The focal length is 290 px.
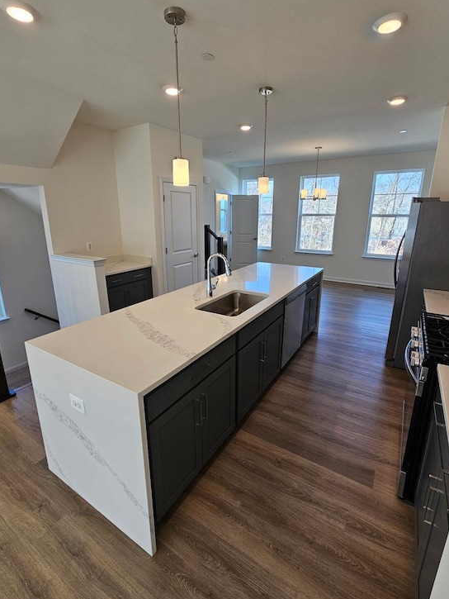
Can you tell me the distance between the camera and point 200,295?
255 cm

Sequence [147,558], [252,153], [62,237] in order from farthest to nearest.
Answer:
[252,153]
[62,237]
[147,558]

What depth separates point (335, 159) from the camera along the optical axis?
636cm

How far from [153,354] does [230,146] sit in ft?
15.6

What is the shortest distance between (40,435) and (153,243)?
103 inches

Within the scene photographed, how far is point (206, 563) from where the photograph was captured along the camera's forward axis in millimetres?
1433

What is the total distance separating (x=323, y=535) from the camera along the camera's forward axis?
1.56 metres

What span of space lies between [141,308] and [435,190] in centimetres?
343

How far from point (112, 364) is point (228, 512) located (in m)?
1.09

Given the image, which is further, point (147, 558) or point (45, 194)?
point (45, 194)

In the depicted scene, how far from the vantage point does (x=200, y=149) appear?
4.53m

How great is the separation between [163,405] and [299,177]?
6.86 m

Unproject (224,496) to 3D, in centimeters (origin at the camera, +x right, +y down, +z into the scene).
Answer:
(0, 118, 175)

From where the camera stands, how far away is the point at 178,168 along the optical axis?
6.57 ft

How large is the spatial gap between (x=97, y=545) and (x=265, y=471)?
3.33 ft

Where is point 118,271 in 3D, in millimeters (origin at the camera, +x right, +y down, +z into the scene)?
(-1387, -375, 3706)

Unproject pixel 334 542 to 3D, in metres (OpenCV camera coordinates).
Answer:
(0.57, 1.25, 1.53)

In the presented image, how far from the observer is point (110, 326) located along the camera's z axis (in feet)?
6.04

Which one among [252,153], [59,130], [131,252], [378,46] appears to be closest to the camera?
[378,46]

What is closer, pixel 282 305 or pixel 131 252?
pixel 282 305

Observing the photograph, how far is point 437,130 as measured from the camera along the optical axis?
13.5 feet

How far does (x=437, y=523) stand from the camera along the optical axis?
3.49ft

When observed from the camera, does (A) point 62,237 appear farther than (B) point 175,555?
Yes
